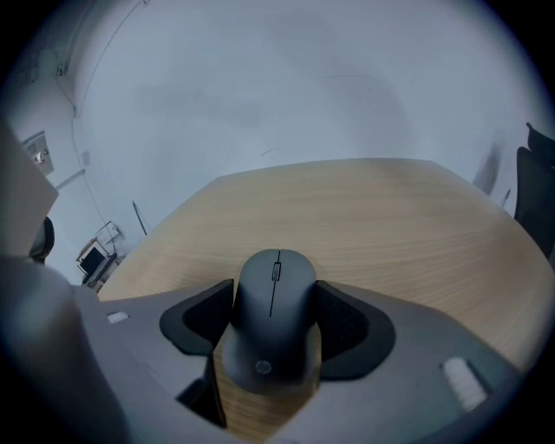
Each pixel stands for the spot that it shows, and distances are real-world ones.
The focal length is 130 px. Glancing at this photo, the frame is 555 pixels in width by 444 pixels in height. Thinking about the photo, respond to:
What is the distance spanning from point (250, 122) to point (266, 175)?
0.21m

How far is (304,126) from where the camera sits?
0.38 meters

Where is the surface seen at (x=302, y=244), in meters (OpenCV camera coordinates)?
(0.031, 0.030, 0.155)

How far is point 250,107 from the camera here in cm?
36.9

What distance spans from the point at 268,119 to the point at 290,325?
52.1 cm

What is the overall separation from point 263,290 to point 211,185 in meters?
0.49

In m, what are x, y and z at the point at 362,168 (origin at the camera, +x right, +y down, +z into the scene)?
(0.243, -0.142, 0.318)

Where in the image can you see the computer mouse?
(273,342)

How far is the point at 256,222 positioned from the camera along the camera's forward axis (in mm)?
209

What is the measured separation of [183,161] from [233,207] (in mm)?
513

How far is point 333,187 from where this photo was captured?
0.25 meters

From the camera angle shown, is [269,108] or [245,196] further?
[269,108]

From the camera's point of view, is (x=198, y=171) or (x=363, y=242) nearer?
(x=363, y=242)

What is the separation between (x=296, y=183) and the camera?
0.31 metres

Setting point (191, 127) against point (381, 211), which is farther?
point (191, 127)

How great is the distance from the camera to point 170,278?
143mm

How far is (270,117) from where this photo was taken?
1.258 feet

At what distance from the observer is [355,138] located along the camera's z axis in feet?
1.22
